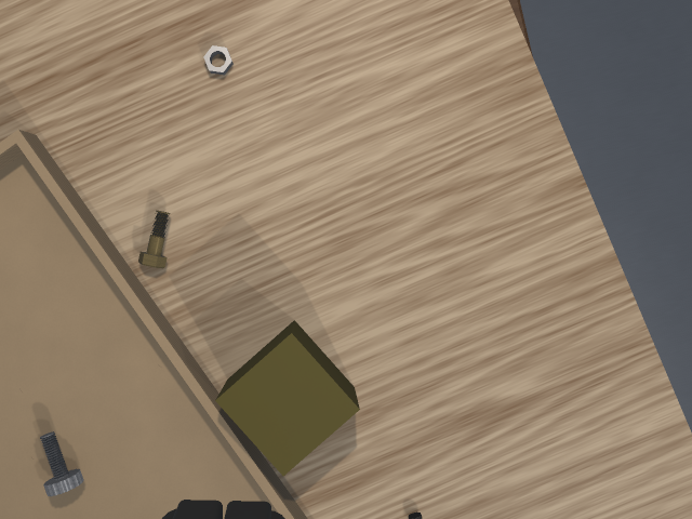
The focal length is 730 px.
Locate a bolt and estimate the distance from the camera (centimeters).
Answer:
(156, 243), 37.0 centimeters

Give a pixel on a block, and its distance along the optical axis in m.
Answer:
(289,398), 0.338 m

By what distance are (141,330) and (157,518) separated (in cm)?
10.1

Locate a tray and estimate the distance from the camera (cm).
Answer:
(22, 361), 37.7 cm

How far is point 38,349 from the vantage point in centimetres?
37.7

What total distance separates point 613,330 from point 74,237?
0.288 metres

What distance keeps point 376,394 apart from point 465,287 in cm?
7.4

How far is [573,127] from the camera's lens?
1.036m

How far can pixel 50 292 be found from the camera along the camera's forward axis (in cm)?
37.6

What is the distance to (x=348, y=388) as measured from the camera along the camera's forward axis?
0.362m

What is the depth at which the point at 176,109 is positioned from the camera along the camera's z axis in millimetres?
377

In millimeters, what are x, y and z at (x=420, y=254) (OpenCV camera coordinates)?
(39, -3, 386)

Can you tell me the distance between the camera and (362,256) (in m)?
0.385

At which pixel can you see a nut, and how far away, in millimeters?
[212, 54], 372 millimeters

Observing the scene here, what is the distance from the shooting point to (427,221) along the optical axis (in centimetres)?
38.6

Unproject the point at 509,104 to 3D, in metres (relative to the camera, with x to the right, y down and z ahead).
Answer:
(0.085, -0.081, 0.385)

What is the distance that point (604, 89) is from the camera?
1035mm

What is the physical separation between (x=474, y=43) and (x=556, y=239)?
0.111 metres
